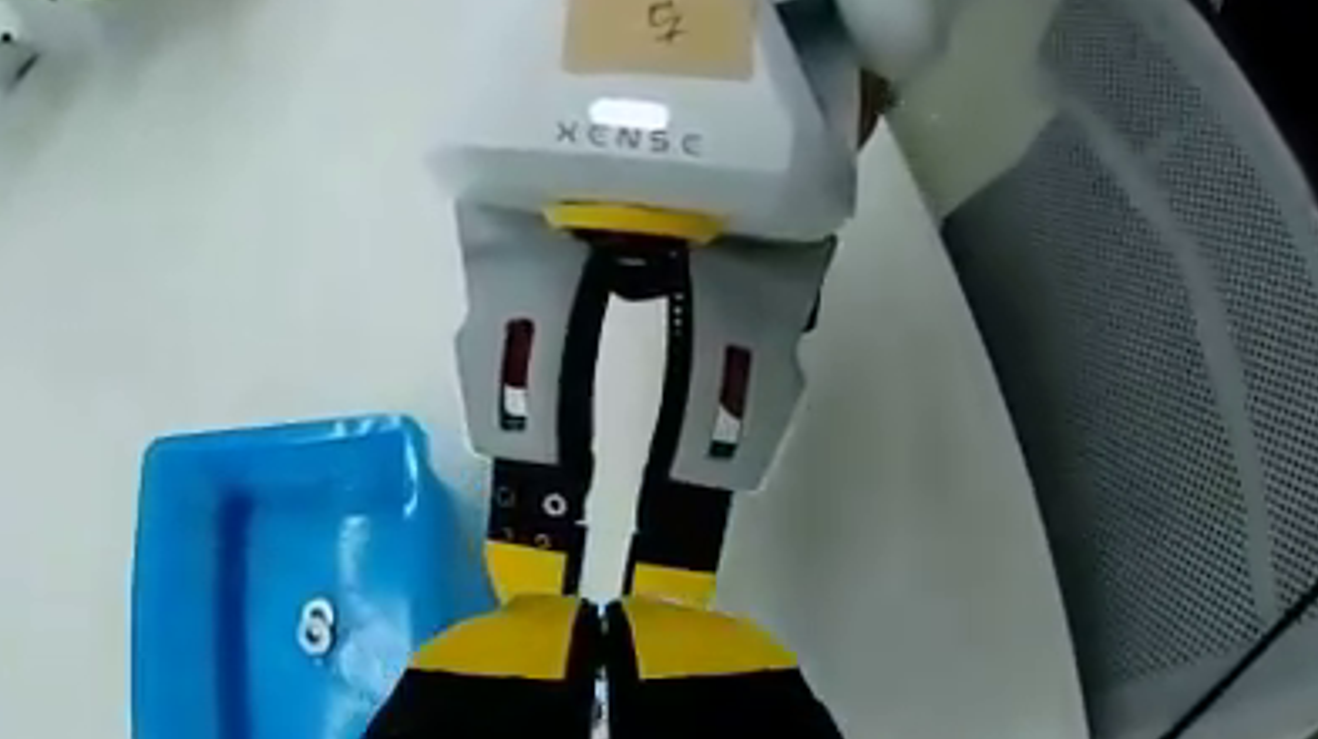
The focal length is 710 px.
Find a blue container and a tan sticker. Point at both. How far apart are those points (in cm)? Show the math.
Blue container: pixel (300, 552), depth ≈ 26.3 cm
Tan sticker: pixel (630, 21), depth ≈ 9.3 cm
Offset in the image plane ≈ 19.6 cm
Depth offset = 26.3 − 9.3 = 17.0 cm
Straight-line distance = √(offset in the image plane² + depth offset²) = √(19.6² + 17.0²) = 25.9 cm
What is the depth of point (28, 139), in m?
0.450
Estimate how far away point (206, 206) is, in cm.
37.9
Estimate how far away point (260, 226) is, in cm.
36.6
